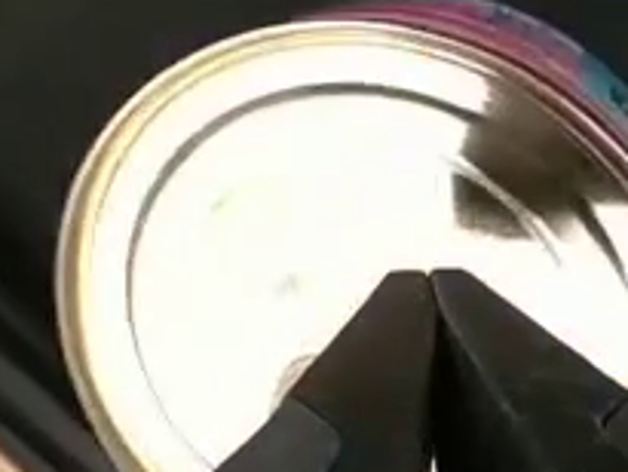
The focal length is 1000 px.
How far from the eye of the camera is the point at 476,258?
0.111 metres

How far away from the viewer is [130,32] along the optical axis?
0.174m

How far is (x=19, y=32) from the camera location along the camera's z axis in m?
0.182

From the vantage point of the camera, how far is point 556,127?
106mm

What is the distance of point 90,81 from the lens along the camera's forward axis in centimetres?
18.1

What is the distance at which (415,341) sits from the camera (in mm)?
86

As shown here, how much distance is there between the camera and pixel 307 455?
2.62 inches

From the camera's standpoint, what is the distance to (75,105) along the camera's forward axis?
18.4cm

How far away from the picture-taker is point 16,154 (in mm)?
193
